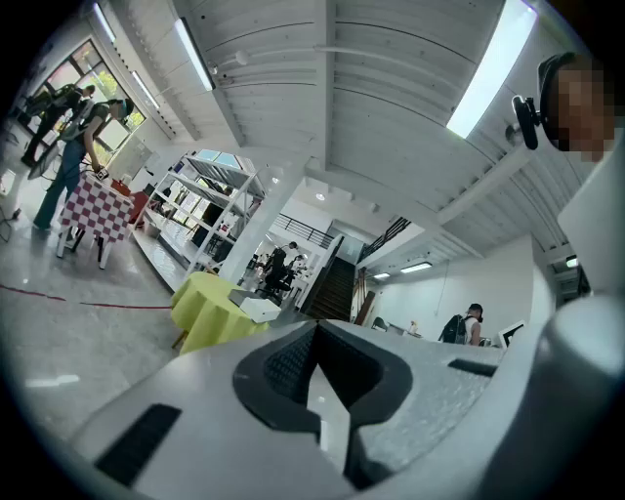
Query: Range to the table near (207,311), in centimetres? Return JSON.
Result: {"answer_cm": 61.3}
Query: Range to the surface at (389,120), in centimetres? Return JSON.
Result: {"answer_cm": 123.0}
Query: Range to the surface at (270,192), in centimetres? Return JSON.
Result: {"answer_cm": 213.4}
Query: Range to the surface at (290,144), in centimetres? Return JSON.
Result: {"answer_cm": 227.1}
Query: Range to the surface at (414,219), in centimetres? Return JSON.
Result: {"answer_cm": 211.1}
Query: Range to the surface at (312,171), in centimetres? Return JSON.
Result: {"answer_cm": 232.9}
